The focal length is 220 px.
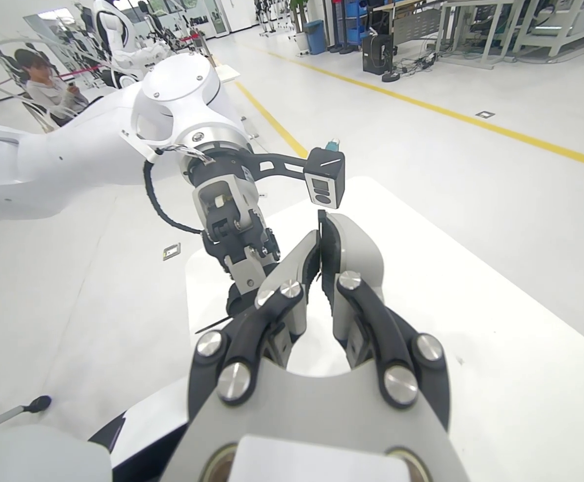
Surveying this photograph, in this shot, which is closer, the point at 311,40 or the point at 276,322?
the point at 276,322

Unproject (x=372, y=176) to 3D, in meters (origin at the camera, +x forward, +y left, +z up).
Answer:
(1.684, -0.663, 0.531)

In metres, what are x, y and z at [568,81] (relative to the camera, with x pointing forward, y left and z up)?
(1.722, -2.746, 1.588)

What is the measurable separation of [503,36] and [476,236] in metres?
3.19

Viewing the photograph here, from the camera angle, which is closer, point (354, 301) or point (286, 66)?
point (354, 301)

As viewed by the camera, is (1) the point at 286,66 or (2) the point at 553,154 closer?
(2) the point at 553,154

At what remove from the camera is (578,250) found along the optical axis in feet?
3.01

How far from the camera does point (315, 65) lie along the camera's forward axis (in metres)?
4.02

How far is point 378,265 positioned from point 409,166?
1.90 meters

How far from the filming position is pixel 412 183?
1.51 meters

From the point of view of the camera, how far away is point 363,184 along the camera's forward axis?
65.7 centimetres

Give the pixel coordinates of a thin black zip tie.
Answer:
(320, 219)

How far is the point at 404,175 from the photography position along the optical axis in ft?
5.17

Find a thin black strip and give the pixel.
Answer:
(214, 324)

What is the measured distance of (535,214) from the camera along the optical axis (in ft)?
3.56

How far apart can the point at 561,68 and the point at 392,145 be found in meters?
2.21

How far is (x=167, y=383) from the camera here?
1171 millimetres

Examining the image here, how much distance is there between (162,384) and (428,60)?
4.45 m

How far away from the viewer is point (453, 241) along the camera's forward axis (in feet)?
1.51
